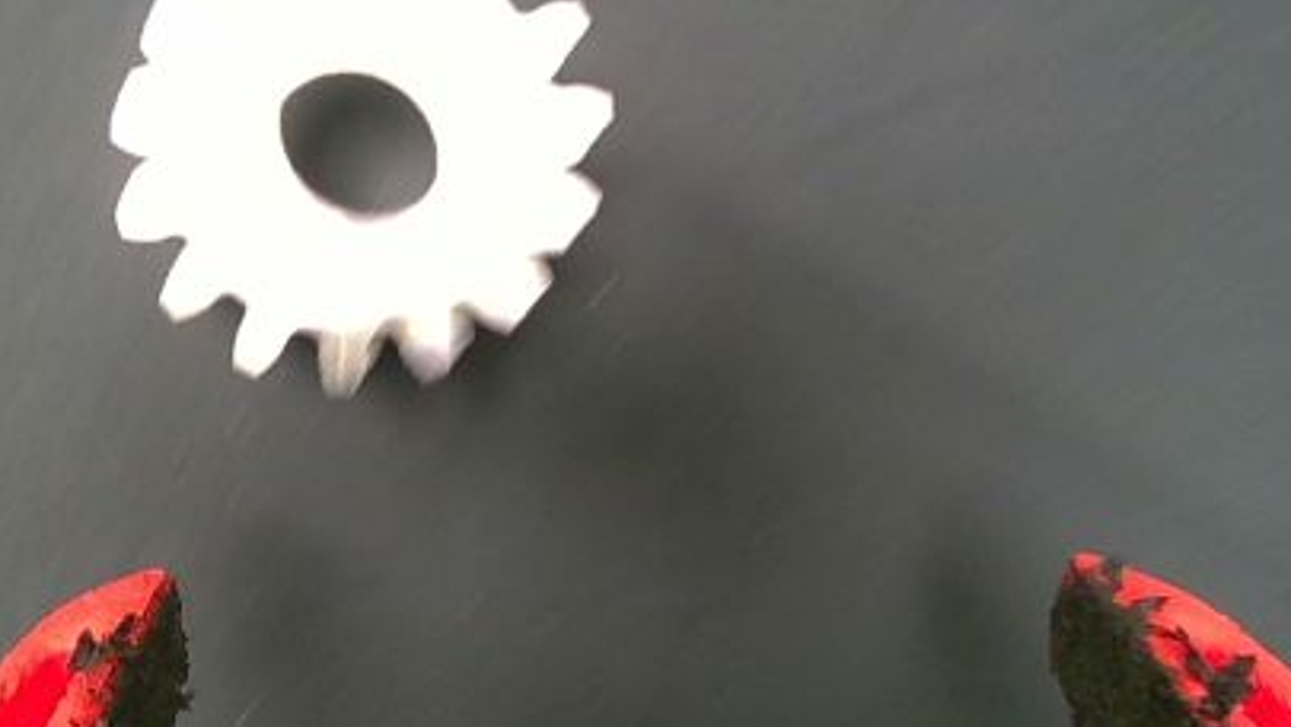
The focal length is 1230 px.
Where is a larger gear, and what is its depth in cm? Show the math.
Pixel: (349, 1)
Edge pixels: (153, 7), (545, 256)
Size in pixels = sqrt((545 - 153)**2 + (256 - 7)**2) = 464 px
True size ~ 4.2 cm
Depth = focal length * true size / size in pixels = 1230 * 4.2 / 464 = 11.1 cm
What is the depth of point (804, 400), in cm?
12.8
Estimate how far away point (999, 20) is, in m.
0.129
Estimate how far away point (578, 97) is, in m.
0.113
